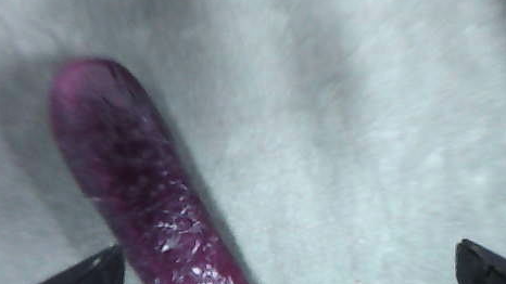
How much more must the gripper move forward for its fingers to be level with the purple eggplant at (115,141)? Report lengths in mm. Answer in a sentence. The approach depth from the fingertips to the purple eggplant at (115,141) is about 65 mm.
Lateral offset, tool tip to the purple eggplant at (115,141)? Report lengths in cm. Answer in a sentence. The horizontal offset in the image from the tool tip to the purple eggplant at (115,141) is 6.7 cm to the left.
